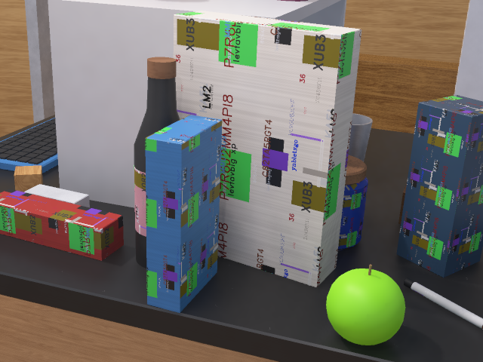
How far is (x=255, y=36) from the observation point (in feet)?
2.135

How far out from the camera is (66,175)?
89.9cm

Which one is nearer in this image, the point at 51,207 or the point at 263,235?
the point at 263,235

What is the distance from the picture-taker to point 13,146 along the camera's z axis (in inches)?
41.18

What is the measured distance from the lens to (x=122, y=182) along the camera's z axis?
87.4 centimetres

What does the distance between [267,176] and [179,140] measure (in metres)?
0.138

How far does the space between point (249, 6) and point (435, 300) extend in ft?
1.424

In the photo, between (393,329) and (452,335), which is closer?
(393,329)

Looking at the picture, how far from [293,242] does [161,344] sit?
4.603 ft

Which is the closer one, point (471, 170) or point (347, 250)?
point (471, 170)

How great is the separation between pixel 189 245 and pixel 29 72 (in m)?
3.175

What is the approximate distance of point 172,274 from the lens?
0.632 meters

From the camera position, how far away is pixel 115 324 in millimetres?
2085

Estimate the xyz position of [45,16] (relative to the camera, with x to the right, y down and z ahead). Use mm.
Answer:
(-949, -799, 3130)

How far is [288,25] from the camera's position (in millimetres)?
652

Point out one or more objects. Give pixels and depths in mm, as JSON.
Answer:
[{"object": "box", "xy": [60, 225], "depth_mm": 745}]

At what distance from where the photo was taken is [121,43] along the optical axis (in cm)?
80.6

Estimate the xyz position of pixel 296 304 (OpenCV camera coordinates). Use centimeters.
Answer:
(5.8, 12.8, 67.0)
